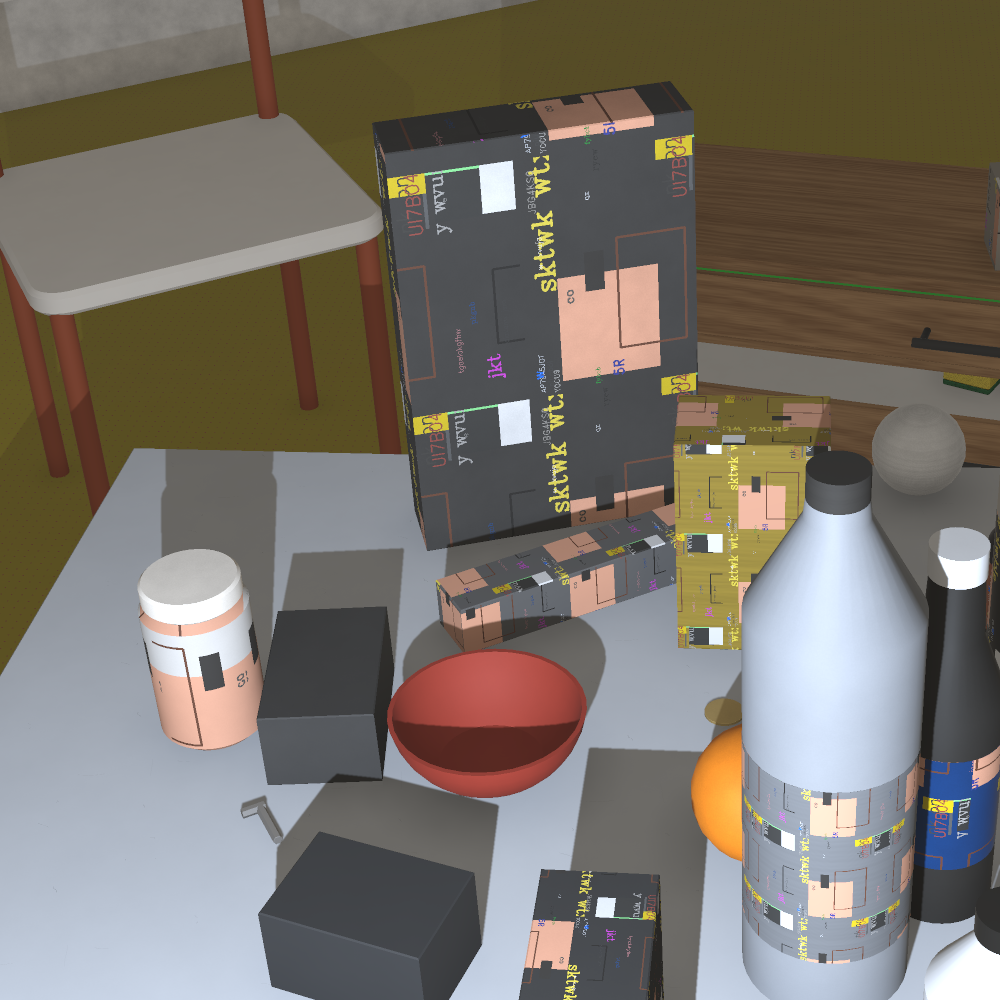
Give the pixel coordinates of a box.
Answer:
(541, 306)

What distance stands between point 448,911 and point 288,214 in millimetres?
1498

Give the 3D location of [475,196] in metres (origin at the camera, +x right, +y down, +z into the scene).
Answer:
(-0.016, -0.197, 1.268)

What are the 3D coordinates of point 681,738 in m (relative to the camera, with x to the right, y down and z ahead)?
(0.113, 0.148, 1.213)

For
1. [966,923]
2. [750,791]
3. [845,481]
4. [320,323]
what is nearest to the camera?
[845,481]

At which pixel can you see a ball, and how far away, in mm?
[918, 449], 1382 mm

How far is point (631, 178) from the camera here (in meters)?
1.28

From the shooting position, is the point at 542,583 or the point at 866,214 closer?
the point at 542,583

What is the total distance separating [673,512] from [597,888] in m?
0.43

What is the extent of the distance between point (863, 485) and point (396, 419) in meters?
1.68

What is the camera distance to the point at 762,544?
1.24 m

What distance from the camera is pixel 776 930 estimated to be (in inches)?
39.34

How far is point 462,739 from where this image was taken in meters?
1.22

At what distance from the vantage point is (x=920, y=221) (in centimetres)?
219.2

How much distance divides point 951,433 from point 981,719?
17.01 inches

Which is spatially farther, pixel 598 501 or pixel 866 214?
pixel 866 214

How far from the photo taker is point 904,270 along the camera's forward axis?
6.869 feet

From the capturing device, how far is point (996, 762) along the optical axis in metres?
1.02

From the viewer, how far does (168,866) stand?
1148mm
